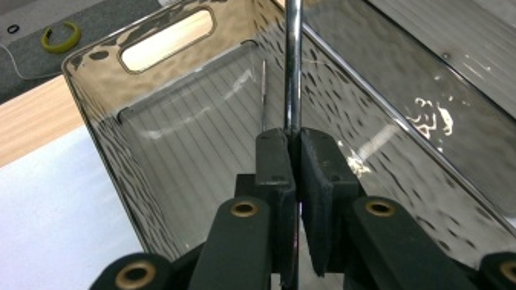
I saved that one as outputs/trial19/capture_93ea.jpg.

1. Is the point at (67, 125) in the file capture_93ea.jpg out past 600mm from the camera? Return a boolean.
False
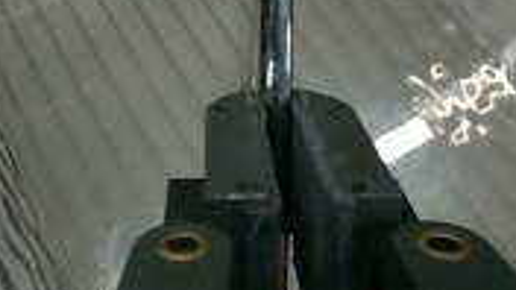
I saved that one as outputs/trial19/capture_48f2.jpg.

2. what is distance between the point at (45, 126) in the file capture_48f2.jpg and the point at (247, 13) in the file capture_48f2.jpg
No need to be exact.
Around 77mm, point to point.
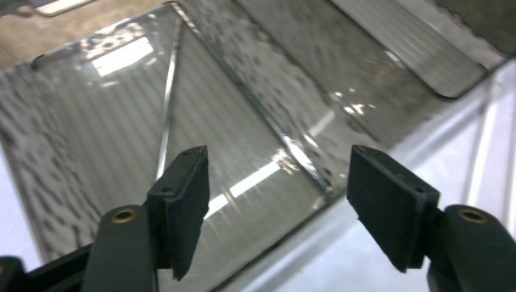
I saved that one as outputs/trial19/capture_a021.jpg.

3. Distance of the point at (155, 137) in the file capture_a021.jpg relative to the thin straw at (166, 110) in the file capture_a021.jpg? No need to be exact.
Close to 27mm.
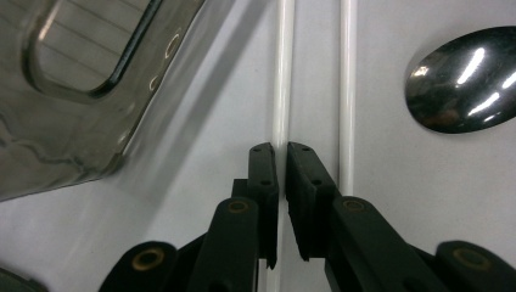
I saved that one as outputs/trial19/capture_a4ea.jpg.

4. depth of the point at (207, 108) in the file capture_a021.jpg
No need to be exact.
I'd say 225mm.
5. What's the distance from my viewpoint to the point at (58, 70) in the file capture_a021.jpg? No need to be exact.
The depth is 237mm.
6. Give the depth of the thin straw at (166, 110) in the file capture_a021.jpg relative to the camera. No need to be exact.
222mm.
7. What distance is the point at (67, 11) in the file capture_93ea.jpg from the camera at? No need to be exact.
Around 1433mm.
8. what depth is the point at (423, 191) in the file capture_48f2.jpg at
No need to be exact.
About 192mm from the camera.
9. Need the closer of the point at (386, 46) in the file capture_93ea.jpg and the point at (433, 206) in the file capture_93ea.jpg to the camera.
That would be the point at (433, 206) in the file capture_93ea.jpg.
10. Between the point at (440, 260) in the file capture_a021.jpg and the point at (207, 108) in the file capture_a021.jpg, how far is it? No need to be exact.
About 194mm.
